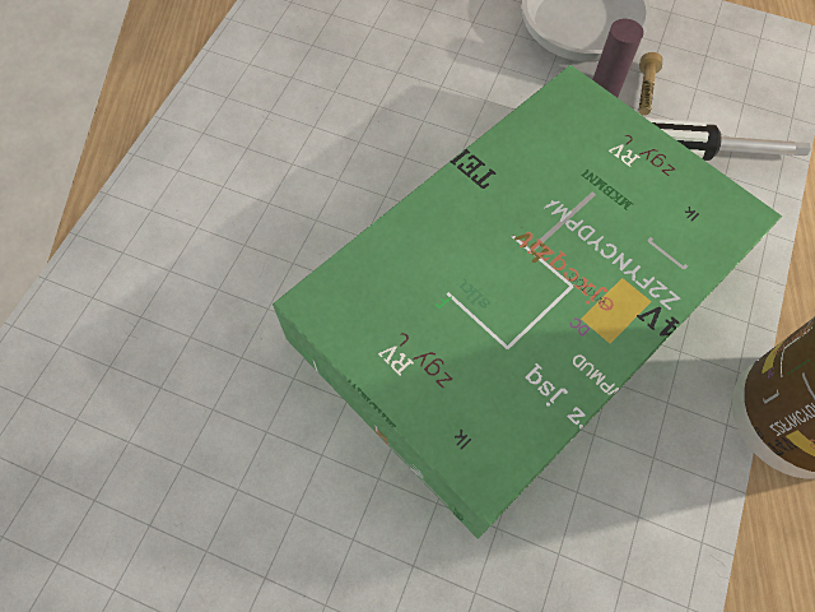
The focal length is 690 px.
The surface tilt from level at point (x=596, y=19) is 0°.
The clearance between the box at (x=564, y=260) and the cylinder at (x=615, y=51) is 33 millimeters.
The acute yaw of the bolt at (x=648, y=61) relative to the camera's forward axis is 13°.
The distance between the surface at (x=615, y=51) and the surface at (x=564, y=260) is 160 millimeters.
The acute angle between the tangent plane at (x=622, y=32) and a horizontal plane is 1°.
